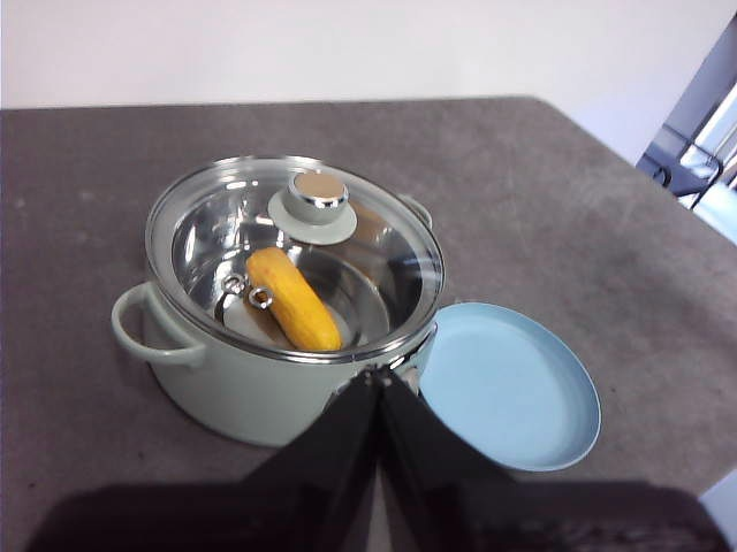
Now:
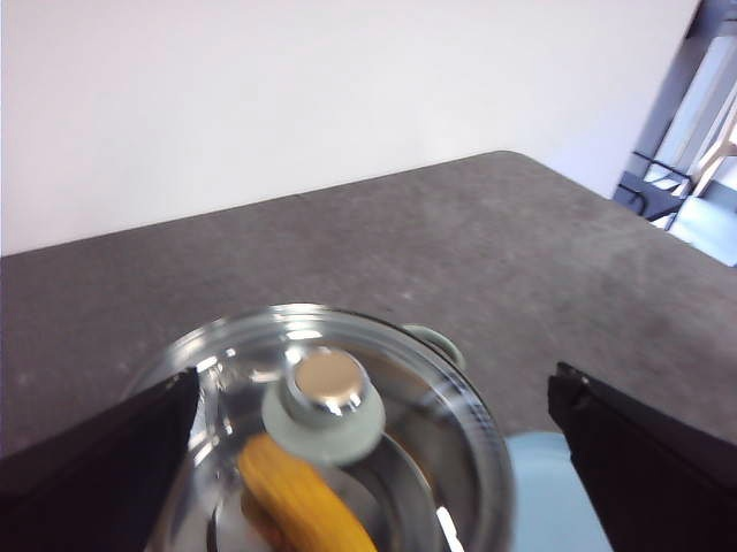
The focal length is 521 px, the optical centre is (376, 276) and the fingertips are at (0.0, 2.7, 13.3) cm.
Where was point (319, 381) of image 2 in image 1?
[313, 189]
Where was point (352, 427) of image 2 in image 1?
[330, 225]
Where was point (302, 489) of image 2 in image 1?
[289, 281]
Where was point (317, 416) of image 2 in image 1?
[306, 208]
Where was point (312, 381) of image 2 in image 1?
[307, 187]
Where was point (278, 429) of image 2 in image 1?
[278, 219]
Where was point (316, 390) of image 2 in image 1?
[308, 192]
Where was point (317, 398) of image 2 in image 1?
[308, 196]
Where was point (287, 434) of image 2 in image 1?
[284, 221]
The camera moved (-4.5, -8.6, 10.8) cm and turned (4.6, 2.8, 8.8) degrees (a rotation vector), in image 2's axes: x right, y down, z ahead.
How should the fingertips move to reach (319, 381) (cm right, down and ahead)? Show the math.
In image 1: (313, 189)
Lens distortion: small
With the camera's turn undone = (313, 189) rotated by (-4.6, -2.8, -8.8) degrees = (278, 243)
Shift in y = 243 − 381 = -138 px
Pixels from centre = 243 − 276 = -33 px
Depth = (focal length × move down − pixels from centre × move ahead) ÷ shift = (521 × (-8.6) − (-33) × 10.8) ÷ (-138) = (-4480.6 − (-356.4)) ÷ (-138) = -4124.2 ÷ (-138) = 29.9 cm
Right of the camera = (x − centre x) × depth ÷ focal length = (319 − 376) × 29.9 ÷ 521 = -3.3 cm
Down from the camera = (y − centre y) × depth ÷ focal length = (381 − 276) × 29.9 ÷ 521 = 6.0 cm
From the fingertips = (right, down, depth) − fingertips = (-3.3, 6.0, 29.9) − (0.0, 2.7, 13.3) = (-3.3, 3.3, 16.6) cm
Would the fingertips close on that exact spot? no
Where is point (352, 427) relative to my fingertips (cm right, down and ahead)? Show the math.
In image 1: (330, 225)
Lens distortion: small
With the camera's turn undone = (330, 225) rotated by (-4.6, -2.8, -8.8) degrees = (300, 276)
Shift in y = 276 − 427 = -151 px
Pixels from centre = 276 − 276 = 0 px
Depth = (focal length × move down − pixels from centre × move ahead) ÷ shift = (521 × (-8.6) − 0 × 10.8) ÷ (-151) = (-4480.6 − 0) ÷ (-151) = -4480.6 ÷ (-151) = 29.7 cm
Right of the camera = (x − centre x) × depth ÷ focal length = (352 − 376) × 29.7 ÷ 521 = -1.4 cm
Down from the camera = (y − centre y) × depth ÷ focal length = (427 − 276) × 29.7 ÷ 521 = 8.6 cm
From the fingertips = (right, down, depth) − fingertips = (-1.4, 8.6, 29.7) − (0.0, 2.7, 13.3) = (-1.4, 5.9, 16.4) cm
Would the fingertips close on that exact spot? no
